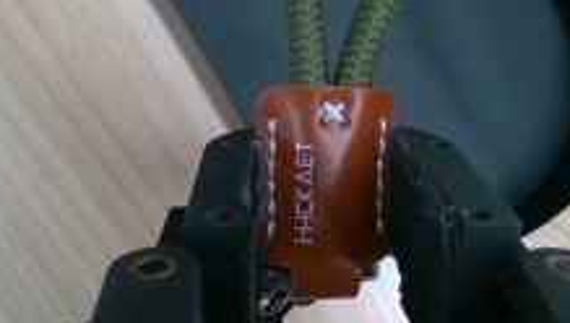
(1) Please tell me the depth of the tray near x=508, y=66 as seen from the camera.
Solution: 9.7 inches.
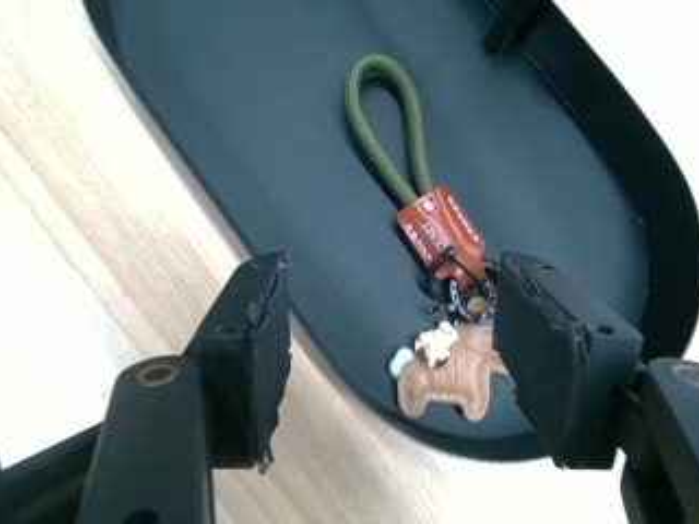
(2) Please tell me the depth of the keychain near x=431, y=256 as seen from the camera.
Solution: 7.5 inches.
